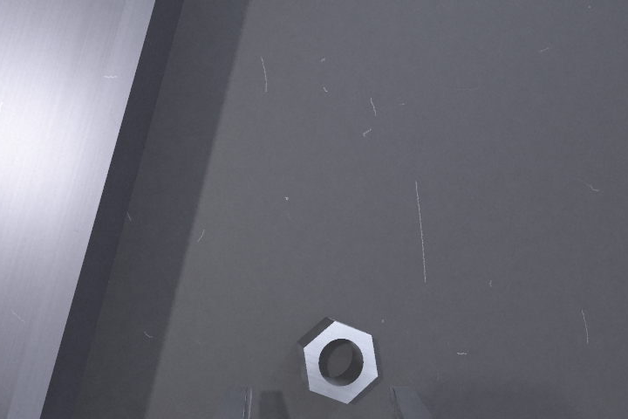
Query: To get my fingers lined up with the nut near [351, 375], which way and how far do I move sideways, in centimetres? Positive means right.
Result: +1.3
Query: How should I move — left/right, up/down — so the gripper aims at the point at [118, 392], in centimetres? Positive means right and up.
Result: (-7.1, -1.5)
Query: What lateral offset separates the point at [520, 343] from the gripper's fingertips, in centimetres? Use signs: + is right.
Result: +8.6
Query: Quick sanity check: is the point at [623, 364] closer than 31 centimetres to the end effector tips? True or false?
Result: true
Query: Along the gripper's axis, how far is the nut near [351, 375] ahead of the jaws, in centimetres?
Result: 2.3
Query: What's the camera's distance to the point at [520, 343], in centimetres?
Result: 20.9
